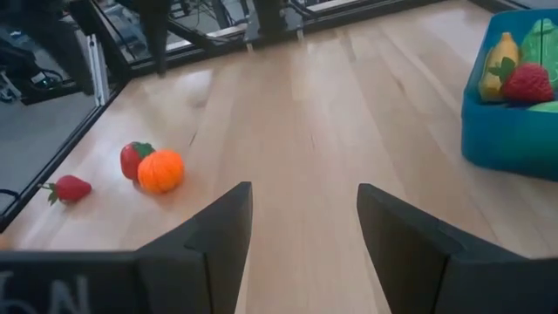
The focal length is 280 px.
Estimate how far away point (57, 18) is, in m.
0.240
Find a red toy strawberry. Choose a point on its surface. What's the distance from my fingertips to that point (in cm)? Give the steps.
Where the fingertips would meet: pixel (305, 204), depth ~ 10.9 cm
Red toy strawberry: pixel (71, 188), depth ~ 35.0 cm
Ahead = object depth - fingertip depth = 35.0 - 10.9 = 24.1 cm
Right of the fingertips ~ -27.0 cm
Down from the fingertips ~ 2.2 cm
Total distance = sqrt(ahead**2 + right**2 + down**2) = sqrt(24.1**2 + (-27.0)**2 + 2.2**2) = 36.3 cm
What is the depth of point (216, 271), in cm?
6.1
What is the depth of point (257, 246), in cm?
24.7
